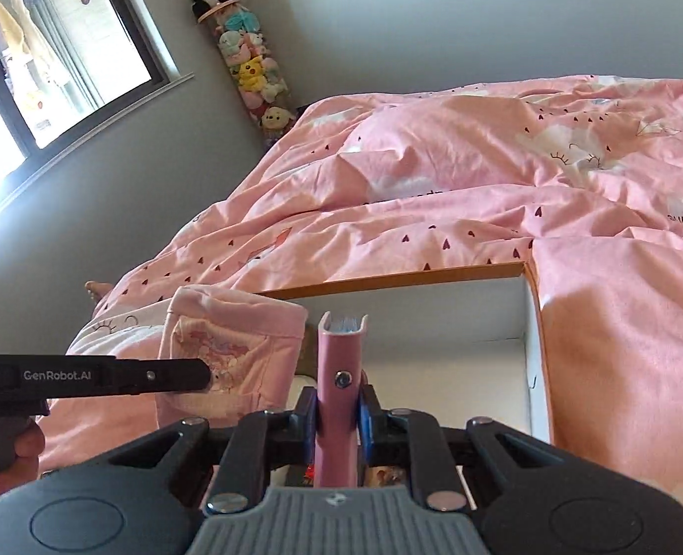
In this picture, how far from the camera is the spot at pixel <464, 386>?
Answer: around 1.2 feet
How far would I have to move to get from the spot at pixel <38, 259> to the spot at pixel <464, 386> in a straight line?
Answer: around 4.7 feet
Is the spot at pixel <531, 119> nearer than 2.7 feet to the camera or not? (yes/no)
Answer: yes
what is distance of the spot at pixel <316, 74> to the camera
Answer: around 6.3 feet
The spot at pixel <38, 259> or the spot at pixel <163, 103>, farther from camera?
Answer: the spot at pixel <163, 103>
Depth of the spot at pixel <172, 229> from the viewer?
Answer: around 5.3 feet
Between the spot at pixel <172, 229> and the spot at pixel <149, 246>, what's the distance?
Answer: around 0.5 feet
